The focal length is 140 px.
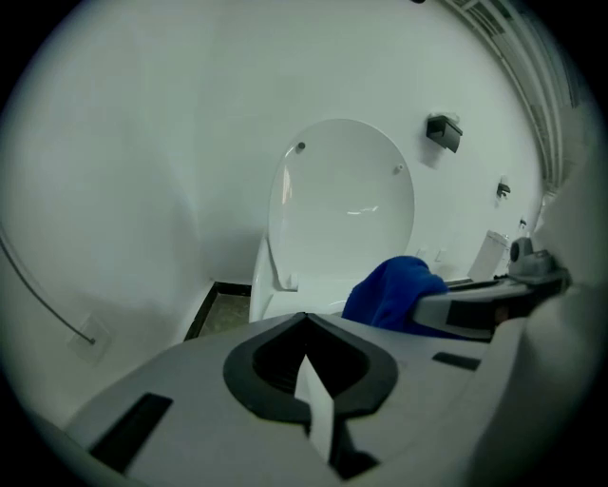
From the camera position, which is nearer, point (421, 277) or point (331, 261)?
point (421, 277)

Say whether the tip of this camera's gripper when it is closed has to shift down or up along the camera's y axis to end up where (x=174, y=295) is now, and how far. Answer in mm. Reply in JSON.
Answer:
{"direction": "down", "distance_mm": 151}

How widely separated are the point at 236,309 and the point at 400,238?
80.3cm

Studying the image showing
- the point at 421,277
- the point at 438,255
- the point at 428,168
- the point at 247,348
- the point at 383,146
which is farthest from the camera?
the point at 438,255

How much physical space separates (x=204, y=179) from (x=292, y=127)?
412 millimetres

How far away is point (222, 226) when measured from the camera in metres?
0.604

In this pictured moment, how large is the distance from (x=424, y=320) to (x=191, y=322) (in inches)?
30.14

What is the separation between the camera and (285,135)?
1.536 feet

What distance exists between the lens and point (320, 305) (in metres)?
0.291

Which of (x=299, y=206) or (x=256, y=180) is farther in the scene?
(x=256, y=180)

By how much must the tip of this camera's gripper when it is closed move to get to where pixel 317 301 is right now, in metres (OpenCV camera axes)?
(0.021, 0.073, 0.186)

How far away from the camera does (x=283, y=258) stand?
32.3cm

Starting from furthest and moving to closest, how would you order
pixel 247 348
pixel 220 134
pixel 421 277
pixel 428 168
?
pixel 428 168 > pixel 220 134 > pixel 421 277 > pixel 247 348

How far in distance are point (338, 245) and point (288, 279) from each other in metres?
0.144

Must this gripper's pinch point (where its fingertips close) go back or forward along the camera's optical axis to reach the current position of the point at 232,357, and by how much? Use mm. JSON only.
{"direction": "back", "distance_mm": 58}

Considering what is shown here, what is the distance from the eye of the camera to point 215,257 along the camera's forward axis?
666 millimetres

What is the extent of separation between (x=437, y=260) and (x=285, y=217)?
3.775ft

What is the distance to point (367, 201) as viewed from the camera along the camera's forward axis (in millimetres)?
321

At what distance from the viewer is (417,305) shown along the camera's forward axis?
0.327 ft

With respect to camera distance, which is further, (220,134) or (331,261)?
(220,134)

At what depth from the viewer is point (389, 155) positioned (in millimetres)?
289

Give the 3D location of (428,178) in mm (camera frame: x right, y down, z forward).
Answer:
(643, -338, 566)

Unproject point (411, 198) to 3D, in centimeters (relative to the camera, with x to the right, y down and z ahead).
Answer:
(27.9, -11.8, 31.4)

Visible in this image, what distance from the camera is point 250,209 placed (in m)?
0.582

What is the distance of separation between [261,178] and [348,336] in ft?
1.938

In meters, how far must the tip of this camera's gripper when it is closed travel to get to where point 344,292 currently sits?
0.239

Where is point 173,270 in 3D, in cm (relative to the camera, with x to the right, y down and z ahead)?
(-50.6, 10.5, 43.7)
